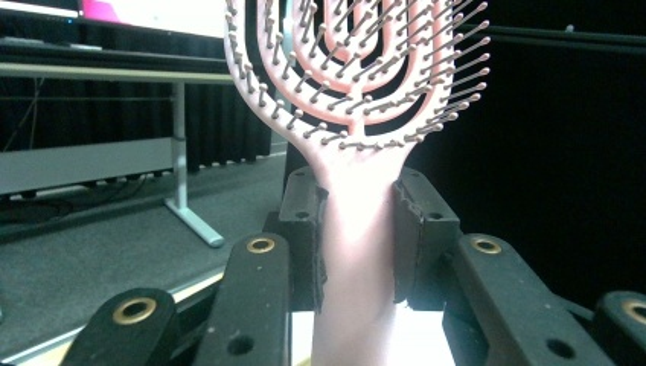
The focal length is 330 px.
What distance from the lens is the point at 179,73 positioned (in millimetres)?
934

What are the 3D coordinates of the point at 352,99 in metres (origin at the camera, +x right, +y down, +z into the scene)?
(0.008, -0.023, 0.090)

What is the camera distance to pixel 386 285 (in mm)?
96

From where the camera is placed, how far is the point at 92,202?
5.447 ft

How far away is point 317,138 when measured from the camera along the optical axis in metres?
0.090

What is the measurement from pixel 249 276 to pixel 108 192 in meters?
2.044

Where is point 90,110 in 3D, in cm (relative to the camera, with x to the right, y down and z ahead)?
(-102.1, -32.0, 144.0)

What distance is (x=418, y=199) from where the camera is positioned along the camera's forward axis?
0.273ft

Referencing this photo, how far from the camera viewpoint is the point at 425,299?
3.12 inches

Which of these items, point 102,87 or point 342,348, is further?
point 102,87

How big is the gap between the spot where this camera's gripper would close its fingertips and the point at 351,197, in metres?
0.022

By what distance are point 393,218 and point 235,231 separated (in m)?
1.602

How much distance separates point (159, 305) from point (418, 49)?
0.089 metres

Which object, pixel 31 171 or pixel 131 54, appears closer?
pixel 131 54

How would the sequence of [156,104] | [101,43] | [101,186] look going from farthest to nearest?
[101,186] → [156,104] → [101,43]

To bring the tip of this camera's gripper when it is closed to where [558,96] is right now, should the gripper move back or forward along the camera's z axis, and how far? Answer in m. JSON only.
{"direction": "forward", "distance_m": 0.605}

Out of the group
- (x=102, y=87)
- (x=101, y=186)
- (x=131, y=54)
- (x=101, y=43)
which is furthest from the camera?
(x=101, y=186)

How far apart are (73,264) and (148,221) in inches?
14.55

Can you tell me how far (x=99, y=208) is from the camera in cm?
163.3

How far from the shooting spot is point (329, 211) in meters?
0.092

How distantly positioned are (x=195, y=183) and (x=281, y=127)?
82.21 inches

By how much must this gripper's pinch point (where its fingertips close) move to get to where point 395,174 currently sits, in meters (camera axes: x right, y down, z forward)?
(0.011, -0.010, -0.018)

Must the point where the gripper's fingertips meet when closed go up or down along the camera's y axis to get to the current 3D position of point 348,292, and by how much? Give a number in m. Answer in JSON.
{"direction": "down", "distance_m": 0.024}

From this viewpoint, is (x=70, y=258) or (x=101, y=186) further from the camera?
(x=101, y=186)

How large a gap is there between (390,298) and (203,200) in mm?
1893

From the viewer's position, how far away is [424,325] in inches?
12.89

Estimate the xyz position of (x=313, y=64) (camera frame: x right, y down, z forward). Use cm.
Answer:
(-0.3, -3.2, 8.8)
